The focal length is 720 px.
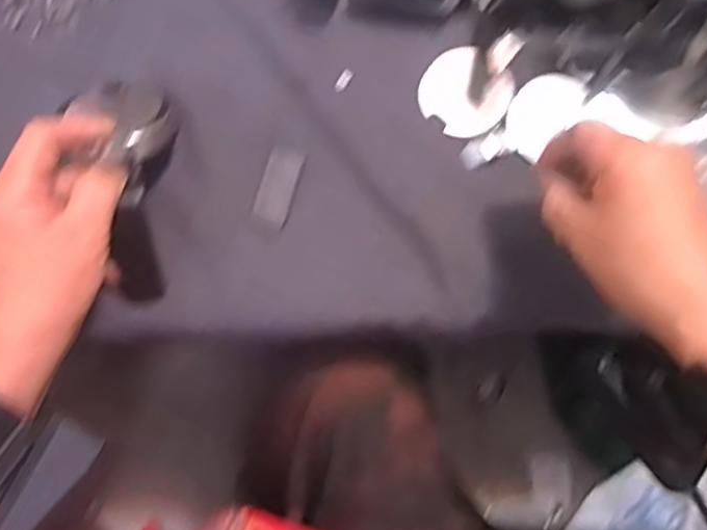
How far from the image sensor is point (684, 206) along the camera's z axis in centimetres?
34.1

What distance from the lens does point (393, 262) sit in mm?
428

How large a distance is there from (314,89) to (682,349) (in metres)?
0.26

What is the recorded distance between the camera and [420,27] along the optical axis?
18.94 inches

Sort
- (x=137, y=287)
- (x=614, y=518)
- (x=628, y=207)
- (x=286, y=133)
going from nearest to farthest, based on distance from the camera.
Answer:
1. (x=628, y=207)
2. (x=137, y=287)
3. (x=286, y=133)
4. (x=614, y=518)

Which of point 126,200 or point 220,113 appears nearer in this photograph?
point 126,200

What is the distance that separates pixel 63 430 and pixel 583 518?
0.45 m

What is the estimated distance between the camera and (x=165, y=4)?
45.9 centimetres

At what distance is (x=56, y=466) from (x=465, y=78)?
13.00 inches

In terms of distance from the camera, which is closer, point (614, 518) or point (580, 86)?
point (580, 86)

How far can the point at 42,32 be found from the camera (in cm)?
44.2

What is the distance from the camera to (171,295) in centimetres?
41.2

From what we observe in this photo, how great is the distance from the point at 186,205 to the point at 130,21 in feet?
0.45

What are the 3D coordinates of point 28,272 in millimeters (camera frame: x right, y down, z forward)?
(-156, 4, 336)

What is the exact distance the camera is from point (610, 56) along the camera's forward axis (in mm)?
479

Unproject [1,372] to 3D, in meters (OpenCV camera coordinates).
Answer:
(-0.165, 0.050, 0.331)

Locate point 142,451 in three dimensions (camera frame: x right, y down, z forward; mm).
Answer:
(-253, 221, 873)

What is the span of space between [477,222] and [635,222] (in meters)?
0.12

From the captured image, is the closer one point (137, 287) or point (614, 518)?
point (137, 287)

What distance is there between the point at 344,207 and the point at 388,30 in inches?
5.33

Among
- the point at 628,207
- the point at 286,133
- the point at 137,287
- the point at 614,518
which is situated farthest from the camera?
the point at 614,518

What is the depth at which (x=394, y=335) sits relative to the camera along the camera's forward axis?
0.44 metres

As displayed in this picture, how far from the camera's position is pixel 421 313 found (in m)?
0.43
